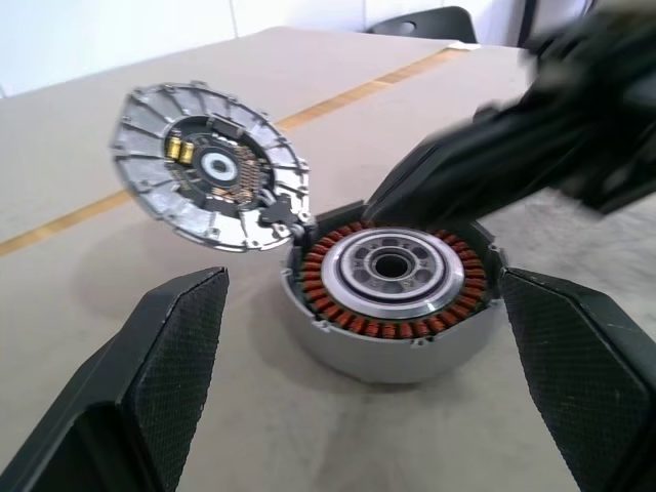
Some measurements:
How far is the copper-wound motor housing at (392,298) from where the picture was taken in centimeters? Reply in plain English. -> 15.3 cm, roughly.
Out of the spot at (288,195) and the spot at (153,176), which one is the farther away? Reply in plain English. -> The spot at (288,195), by depth.
Give me the depth of the spot at (583,113). In centimeters, please. Reply in plain English. -> 11.6 cm or so.
How far from the spot at (153,176) is the copper-wound motor housing at (392,298) in centimeters? Reply in plain English. -> My estimate is 10.7 cm.
Work out how far the spot at (603,207) is from the camera's viewpoint. In centimeters, please. Reply in plain English. -> 12.6 cm.
Give me the depth of the spot at (513,461). In centimeters, please. Reply in plain English. -> The camera is 11.9 cm from the spot at (513,461).
Report the depth value at the spot at (444,157). In centimeters, please. Reply in plain English. -> Close to 12.4 cm.
